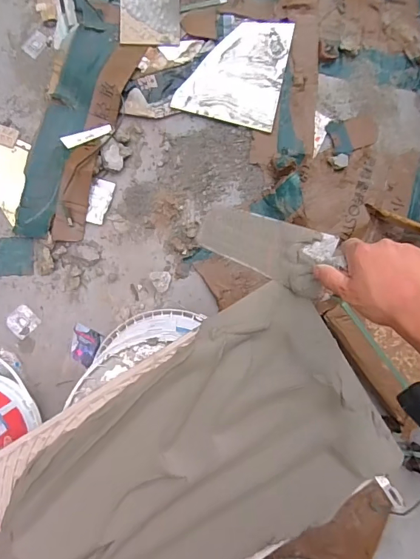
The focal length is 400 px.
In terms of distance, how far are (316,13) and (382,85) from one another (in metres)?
0.228

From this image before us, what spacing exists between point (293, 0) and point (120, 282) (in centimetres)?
76.6

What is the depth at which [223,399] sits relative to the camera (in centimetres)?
51.5

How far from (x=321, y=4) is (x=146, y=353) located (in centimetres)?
91.1

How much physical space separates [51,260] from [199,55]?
0.577m

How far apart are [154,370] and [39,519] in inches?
8.82

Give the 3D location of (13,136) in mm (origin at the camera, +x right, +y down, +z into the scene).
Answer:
(-451, -329, 918)

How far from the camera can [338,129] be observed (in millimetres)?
940

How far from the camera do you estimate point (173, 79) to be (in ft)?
3.024

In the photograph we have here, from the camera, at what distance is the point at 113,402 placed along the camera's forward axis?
1.647 feet

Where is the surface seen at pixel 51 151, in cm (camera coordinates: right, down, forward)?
(-35.9, -29.2, 91.1)

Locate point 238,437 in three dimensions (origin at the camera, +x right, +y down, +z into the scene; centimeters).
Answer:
(3.7, 20.5, 51.9)

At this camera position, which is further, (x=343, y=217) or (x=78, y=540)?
(x=343, y=217)

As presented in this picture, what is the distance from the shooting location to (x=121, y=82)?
897 mm

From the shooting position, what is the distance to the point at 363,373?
892 millimetres

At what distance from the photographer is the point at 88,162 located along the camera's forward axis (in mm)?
885

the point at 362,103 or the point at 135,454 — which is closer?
the point at 135,454

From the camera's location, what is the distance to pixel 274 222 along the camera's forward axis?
54.5cm

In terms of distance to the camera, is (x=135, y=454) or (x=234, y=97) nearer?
(x=135, y=454)

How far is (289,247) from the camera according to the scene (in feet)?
1.728

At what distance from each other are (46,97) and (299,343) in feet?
2.648
